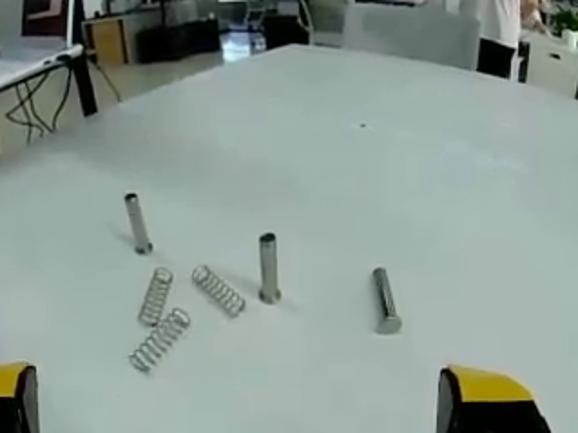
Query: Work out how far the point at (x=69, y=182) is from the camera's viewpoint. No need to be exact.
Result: 45 cm
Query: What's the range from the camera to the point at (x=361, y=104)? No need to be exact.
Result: 67 cm
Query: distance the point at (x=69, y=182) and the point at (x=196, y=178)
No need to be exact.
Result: 18 cm
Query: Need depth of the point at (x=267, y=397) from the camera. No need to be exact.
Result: 22 cm
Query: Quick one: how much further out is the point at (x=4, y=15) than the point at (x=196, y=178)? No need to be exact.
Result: 312 cm
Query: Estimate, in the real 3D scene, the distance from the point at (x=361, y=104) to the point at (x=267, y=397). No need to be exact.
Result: 57 cm
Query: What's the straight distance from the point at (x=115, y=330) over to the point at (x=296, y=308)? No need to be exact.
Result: 13 cm
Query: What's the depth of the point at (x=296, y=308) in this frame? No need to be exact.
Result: 28 cm
